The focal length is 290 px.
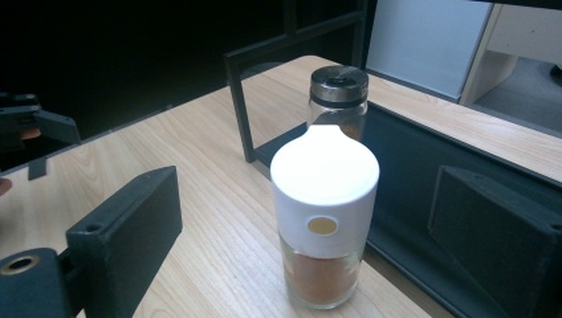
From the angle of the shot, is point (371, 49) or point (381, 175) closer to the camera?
point (381, 175)

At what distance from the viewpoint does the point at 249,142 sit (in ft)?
1.248

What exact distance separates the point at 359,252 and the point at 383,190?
0.439 ft

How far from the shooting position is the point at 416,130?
1.313 feet

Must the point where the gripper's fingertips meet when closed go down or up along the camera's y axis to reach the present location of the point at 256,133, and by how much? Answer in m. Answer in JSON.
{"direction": "up", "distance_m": 0.047}

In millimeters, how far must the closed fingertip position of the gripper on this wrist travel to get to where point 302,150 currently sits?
72

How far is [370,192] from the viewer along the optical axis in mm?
170

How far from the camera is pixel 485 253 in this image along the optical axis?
0.076 metres

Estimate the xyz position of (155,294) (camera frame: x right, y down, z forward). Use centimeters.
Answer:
(-11.2, 12.2, 25.7)

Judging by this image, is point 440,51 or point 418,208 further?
point 440,51

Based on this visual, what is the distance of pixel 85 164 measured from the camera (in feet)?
1.408

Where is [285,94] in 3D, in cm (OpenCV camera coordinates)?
(0.9, -12.1, 54.3)

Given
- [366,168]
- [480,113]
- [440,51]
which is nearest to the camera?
[366,168]

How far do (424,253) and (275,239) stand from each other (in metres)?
0.139

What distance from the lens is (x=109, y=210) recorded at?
68mm

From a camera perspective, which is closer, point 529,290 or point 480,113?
point 529,290

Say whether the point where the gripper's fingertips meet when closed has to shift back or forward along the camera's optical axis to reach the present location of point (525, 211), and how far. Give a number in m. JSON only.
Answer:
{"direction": "back", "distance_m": 0.045}

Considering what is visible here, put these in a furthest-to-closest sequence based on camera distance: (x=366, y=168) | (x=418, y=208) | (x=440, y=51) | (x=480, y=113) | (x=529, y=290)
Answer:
(x=440, y=51) > (x=480, y=113) > (x=418, y=208) > (x=366, y=168) > (x=529, y=290)

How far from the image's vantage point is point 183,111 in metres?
0.530

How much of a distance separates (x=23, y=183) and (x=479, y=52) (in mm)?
1623

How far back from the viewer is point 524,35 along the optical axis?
1143 mm

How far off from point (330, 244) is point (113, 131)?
1.521 feet

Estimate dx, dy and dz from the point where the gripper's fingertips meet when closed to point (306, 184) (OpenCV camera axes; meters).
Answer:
(0.006, 0.008, 0.057)

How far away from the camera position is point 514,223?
68mm

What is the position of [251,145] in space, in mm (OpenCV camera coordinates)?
(-39, -19, 383)

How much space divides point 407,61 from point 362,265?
1563 mm

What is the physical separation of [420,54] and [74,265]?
1716 mm
